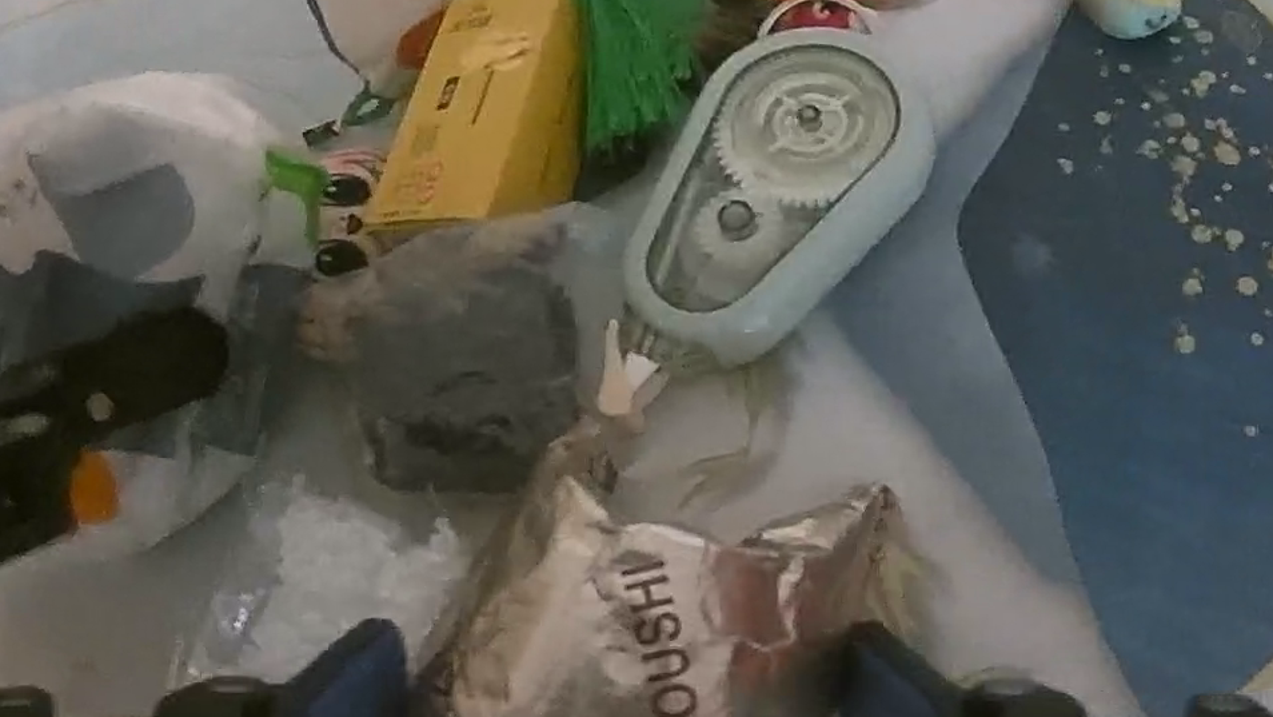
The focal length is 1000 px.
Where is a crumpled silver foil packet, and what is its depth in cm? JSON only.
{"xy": [649, 684], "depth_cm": 11.9}
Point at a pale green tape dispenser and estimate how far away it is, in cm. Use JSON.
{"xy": [774, 199], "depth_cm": 19.4}
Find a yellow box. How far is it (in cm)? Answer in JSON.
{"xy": [497, 116], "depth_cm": 20.5}
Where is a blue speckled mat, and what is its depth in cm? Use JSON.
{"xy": [1208, 326], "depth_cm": 17.2}
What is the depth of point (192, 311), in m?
0.183
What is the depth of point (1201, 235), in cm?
18.0
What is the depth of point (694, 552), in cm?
12.5
